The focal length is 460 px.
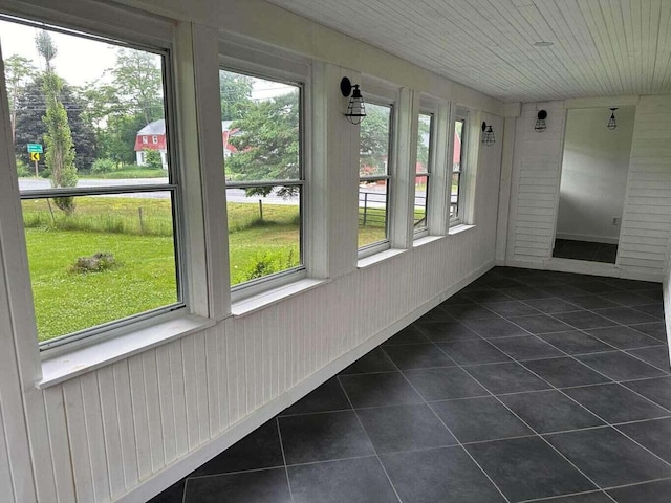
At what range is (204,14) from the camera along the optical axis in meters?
2.05

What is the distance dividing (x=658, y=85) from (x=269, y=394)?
5267 millimetres

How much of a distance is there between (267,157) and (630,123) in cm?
762

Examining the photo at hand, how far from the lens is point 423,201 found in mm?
4688

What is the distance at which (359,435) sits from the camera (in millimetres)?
2654

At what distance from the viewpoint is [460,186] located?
5.63 m

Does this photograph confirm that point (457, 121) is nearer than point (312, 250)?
No

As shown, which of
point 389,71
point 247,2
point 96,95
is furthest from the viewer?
point 389,71

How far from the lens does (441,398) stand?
3.08 meters

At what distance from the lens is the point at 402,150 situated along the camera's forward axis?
3.95 m

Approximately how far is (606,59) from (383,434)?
3353 mm

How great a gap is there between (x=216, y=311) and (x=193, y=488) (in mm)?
839

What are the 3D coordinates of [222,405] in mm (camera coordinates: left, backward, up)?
(595, -2432, -810)

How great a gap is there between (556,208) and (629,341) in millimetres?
2821

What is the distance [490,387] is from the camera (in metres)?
3.25

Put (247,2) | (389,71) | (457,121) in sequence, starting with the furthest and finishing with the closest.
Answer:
1. (457,121)
2. (389,71)
3. (247,2)

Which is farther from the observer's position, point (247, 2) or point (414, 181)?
point (414, 181)

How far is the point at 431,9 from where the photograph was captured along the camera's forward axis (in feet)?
8.00

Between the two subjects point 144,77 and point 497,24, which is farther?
point 497,24

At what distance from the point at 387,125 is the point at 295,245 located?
149cm

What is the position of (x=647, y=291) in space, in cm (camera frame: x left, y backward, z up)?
(-379, -560, -49)

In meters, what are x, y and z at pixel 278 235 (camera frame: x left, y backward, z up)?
(0.36, -2.91, 0.10)

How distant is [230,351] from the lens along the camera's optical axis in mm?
2418
